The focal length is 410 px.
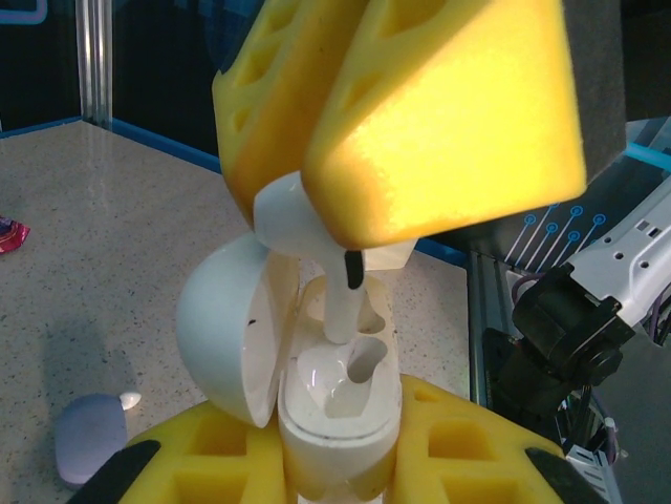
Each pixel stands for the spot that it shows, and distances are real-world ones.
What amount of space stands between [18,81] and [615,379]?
94.6 cm

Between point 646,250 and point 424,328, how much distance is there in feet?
0.78

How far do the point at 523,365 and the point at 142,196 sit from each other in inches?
20.19

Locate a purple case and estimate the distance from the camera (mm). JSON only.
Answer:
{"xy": [89, 436], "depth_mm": 260}

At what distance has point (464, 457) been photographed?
0.217ft

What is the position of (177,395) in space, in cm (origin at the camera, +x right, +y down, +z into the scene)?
(-12.8, 11.7, 32.9)

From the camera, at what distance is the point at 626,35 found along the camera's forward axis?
0.275 feet

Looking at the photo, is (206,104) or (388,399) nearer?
(388,399)

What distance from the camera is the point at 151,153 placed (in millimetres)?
673

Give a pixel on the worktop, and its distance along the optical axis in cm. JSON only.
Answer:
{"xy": [105, 263], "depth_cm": 43.2}

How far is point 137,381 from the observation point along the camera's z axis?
32.9 cm

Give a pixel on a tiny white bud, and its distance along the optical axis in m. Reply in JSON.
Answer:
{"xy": [129, 399], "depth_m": 0.305}

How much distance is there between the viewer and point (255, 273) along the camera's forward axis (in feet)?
0.21

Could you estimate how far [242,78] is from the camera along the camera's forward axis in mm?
77

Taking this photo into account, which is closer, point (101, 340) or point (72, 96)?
point (101, 340)

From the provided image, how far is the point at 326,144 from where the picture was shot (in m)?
0.05

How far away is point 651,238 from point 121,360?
1.454ft

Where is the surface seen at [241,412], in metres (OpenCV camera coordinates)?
(-0.014, 0.023, 0.059)

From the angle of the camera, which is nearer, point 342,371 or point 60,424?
point 342,371

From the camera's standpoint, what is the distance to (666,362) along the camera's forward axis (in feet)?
1.89

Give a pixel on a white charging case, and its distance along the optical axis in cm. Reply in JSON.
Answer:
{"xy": [341, 415], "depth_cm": 6.1}

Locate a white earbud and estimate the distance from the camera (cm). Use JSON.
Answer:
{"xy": [338, 289], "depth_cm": 6.5}
